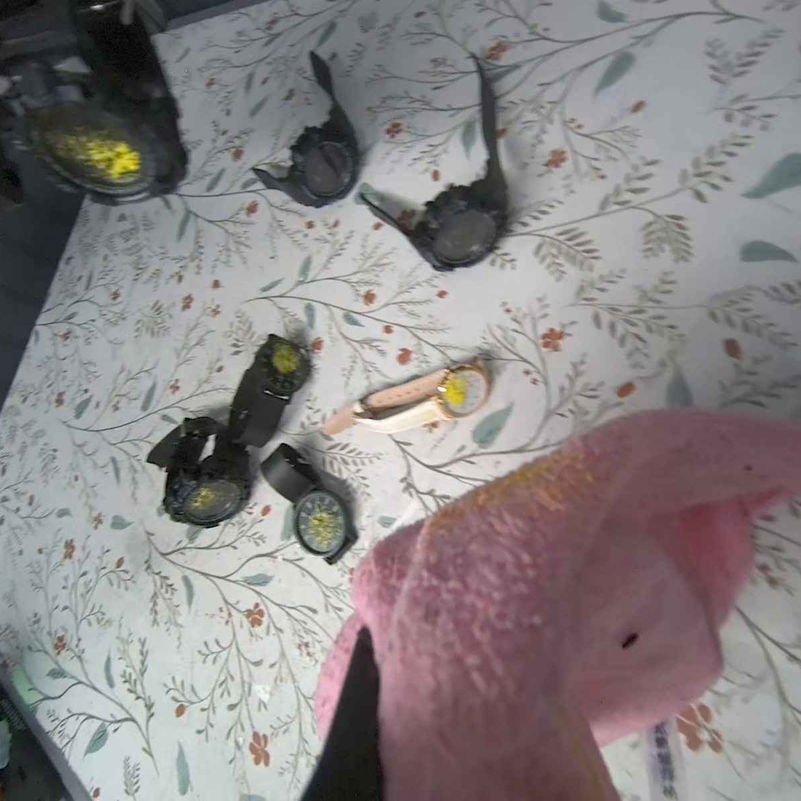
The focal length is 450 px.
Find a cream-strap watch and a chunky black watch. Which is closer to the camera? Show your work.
Cream-strap watch: at (442, 396), depth ≈ 26.2 cm
Chunky black watch: at (278, 371), depth ≈ 32.2 cm
Comparison: 26.2 < 32.2
Closer to the camera: cream-strap watch
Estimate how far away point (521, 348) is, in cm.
27.2
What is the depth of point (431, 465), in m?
0.281
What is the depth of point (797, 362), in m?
0.209
